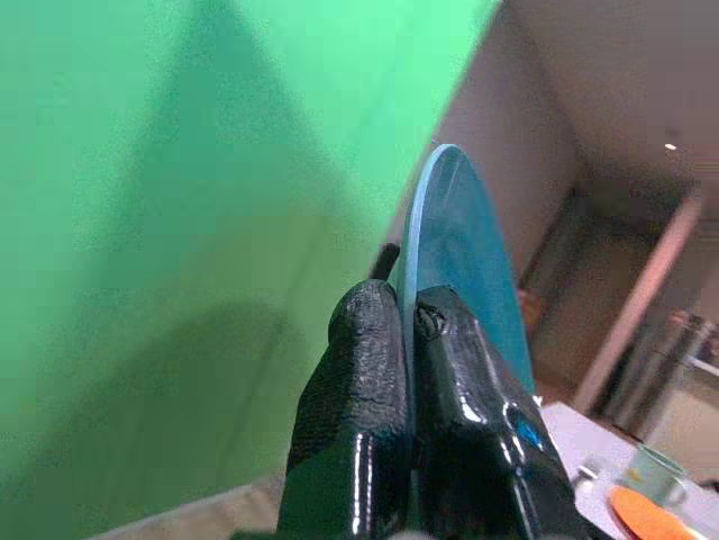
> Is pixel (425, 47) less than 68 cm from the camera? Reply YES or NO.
YES
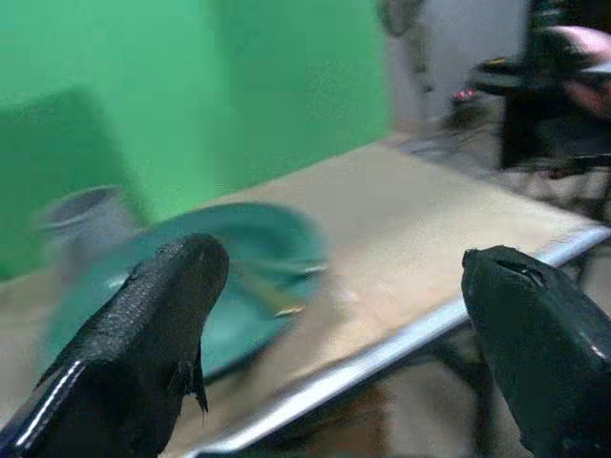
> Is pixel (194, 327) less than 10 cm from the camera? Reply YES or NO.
YES
